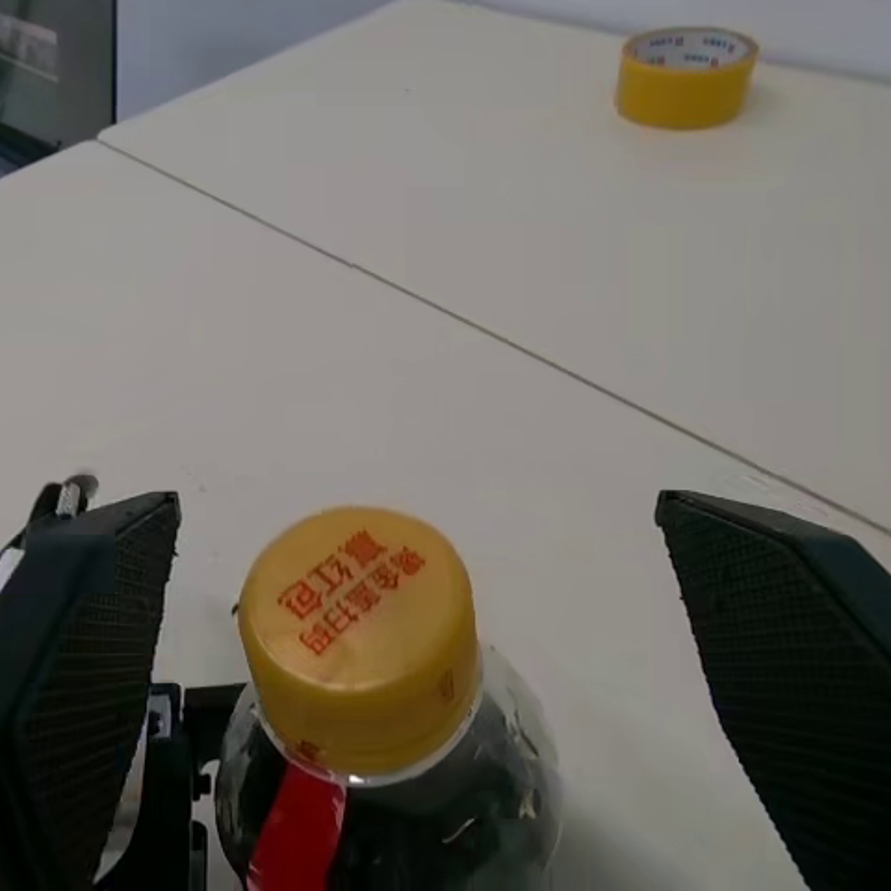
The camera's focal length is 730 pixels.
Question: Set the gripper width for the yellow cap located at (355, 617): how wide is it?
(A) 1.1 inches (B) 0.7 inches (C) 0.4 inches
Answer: A

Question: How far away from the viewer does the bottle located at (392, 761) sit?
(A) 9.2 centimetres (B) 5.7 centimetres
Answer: A

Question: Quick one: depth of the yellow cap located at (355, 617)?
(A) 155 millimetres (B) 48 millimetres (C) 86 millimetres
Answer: C

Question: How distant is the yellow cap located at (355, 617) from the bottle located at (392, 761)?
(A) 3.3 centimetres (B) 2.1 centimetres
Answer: B

